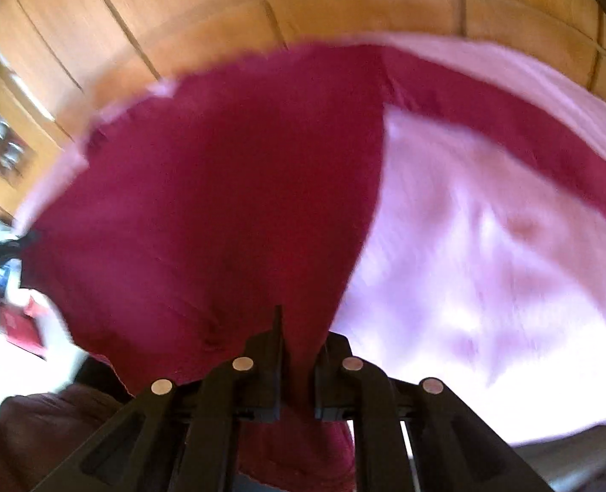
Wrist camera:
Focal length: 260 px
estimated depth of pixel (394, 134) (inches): 8.8
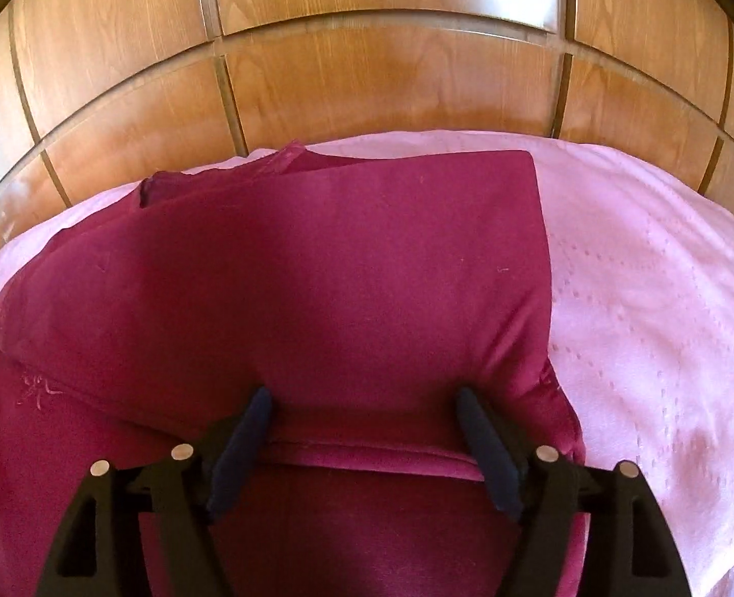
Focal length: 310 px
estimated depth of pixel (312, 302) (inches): 4.6
